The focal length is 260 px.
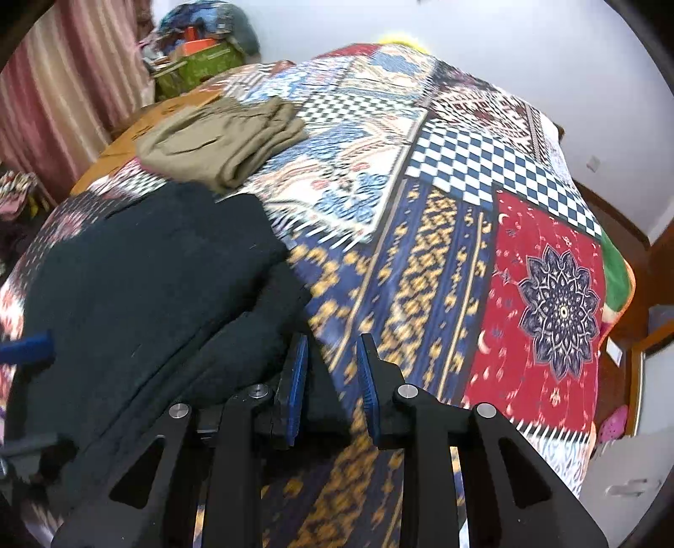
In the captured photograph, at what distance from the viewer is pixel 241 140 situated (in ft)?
0.880

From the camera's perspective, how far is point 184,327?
94mm

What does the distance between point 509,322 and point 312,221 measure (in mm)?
163

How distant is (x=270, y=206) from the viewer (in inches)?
8.17

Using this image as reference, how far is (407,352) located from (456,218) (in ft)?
0.361

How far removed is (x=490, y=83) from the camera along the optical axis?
394 millimetres

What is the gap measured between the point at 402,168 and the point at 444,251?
8.5cm

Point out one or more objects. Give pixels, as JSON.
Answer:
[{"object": "striped curtain", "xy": [63, 106]}]

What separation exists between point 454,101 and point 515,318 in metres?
0.344

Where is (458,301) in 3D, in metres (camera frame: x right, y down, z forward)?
(0.085, 0.015, 0.157)

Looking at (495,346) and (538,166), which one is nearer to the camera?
(495,346)

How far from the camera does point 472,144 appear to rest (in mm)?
229

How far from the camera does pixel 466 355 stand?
0.143 metres

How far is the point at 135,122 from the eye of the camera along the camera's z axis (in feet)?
2.512

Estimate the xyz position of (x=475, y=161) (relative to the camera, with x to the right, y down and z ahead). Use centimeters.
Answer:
(15.0, -12.1, 21.7)

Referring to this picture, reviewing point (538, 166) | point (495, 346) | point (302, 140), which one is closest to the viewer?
point (495, 346)

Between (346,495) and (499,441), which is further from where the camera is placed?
(346,495)

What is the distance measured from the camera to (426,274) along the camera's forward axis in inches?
6.46
